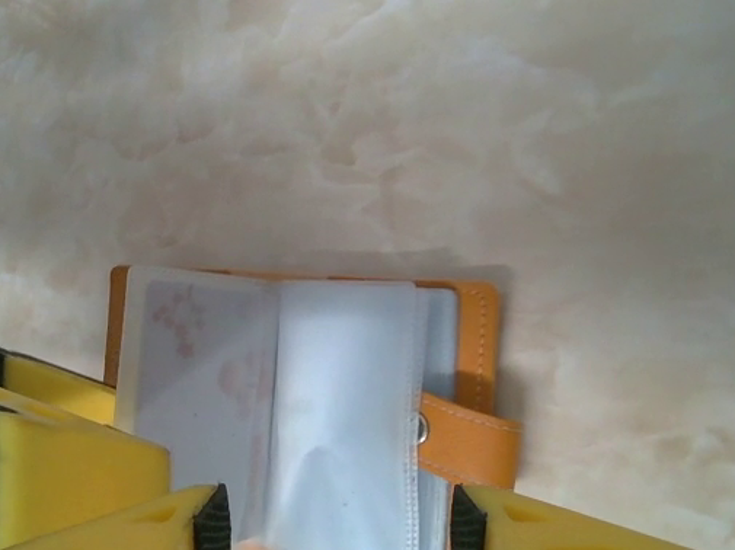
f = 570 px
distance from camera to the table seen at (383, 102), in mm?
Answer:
202 millimetres
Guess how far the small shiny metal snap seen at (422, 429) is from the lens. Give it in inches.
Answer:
6.5 inches
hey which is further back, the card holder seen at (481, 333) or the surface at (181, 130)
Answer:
The surface at (181, 130)
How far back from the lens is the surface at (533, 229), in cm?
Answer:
17.6 centimetres
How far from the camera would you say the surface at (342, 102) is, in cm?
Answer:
20.9 centimetres
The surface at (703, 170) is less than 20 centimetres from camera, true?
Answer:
Yes
